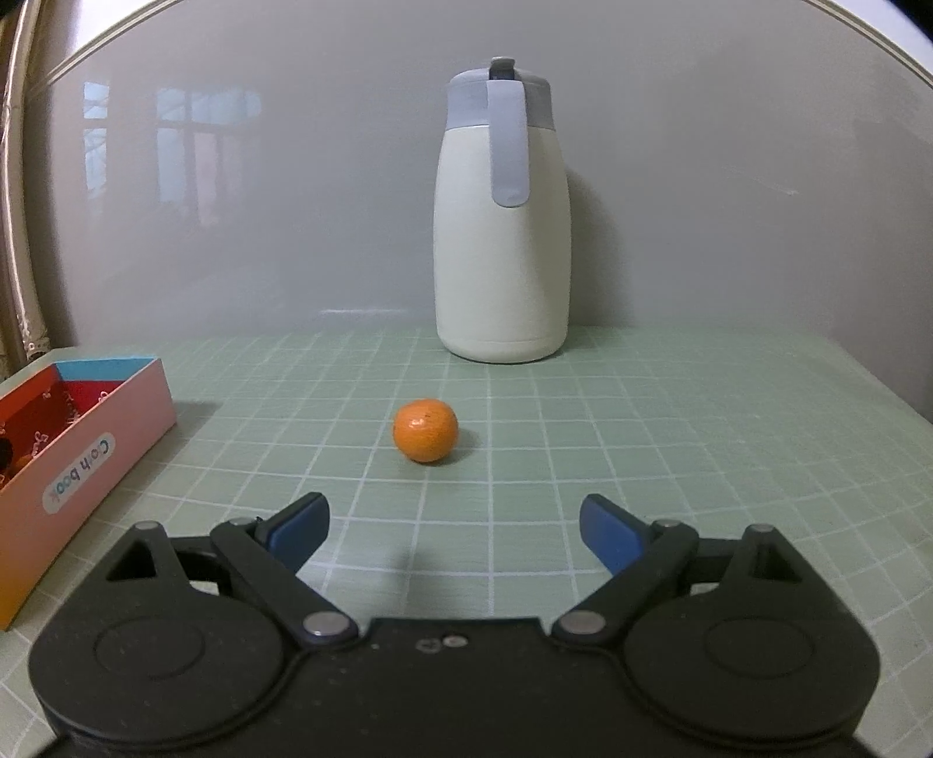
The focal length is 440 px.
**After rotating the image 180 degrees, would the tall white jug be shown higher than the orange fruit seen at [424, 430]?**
No.

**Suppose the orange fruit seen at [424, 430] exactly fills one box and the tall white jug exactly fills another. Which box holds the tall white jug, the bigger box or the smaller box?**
The bigger box.

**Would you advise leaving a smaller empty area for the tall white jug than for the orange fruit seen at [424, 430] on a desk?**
No.

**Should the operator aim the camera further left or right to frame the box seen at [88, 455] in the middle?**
Left.

